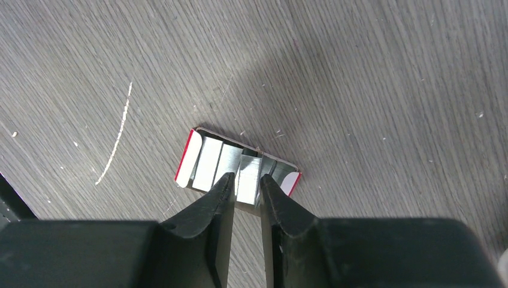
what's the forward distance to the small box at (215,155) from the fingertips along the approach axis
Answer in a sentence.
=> Moving straight along its axis, the tool tip reaches the level of the small box after 0.015 meters.
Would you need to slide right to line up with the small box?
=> Nope.
